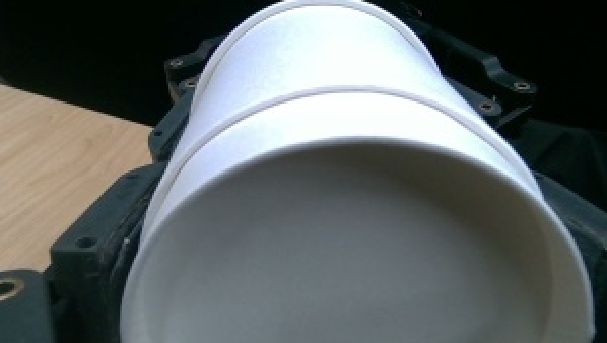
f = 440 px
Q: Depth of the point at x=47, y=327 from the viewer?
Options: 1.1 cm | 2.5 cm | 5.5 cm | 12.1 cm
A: 5.5 cm
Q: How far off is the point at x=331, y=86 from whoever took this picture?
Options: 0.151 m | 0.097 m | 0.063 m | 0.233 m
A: 0.063 m
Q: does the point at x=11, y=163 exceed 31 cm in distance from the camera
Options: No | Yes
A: Yes
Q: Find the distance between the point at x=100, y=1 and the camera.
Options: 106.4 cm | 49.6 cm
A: 106.4 cm
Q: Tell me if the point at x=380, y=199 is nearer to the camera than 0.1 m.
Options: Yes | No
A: Yes
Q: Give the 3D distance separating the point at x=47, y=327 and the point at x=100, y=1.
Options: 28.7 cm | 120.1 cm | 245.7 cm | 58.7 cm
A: 120.1 cm
